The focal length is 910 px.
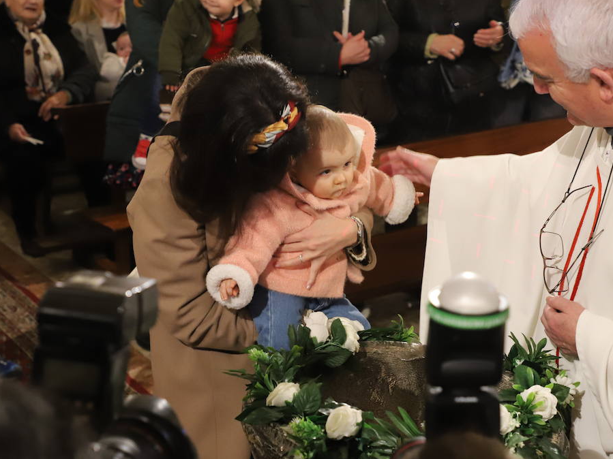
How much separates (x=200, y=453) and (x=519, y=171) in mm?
1214

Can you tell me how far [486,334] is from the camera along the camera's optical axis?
105cm

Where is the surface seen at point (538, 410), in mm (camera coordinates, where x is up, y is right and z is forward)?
(-359, 459, 1817)

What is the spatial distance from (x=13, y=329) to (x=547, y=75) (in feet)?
10.4

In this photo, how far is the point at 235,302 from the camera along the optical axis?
89.8 inches

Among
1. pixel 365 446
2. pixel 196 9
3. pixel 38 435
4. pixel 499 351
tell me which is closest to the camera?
pixel 38 435

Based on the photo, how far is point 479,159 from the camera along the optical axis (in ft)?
9.00

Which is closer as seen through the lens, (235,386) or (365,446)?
(365,446)

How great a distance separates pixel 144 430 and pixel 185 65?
3336 millimetres

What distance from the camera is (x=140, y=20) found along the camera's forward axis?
445cm

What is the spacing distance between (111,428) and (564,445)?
1.04m

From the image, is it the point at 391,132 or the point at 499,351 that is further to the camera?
the point at 391,132

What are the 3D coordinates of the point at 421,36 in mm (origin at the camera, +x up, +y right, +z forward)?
(1049, 625, 4943)

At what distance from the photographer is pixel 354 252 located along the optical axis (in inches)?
103

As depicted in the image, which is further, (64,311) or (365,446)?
(365,446)

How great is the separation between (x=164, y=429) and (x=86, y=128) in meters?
4.19

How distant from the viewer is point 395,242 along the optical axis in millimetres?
4477

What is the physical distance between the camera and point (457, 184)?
108 inches

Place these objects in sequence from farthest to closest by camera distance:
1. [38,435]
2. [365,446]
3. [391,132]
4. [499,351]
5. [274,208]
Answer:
[391,132] → [274,208] → [365,446] → [499,351] → [38,435]

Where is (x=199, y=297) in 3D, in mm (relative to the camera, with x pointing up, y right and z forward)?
(-172, -272, 2301)

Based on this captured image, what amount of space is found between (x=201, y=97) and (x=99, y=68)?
12.2ft

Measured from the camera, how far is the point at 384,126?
5.08 metres

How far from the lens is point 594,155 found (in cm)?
242
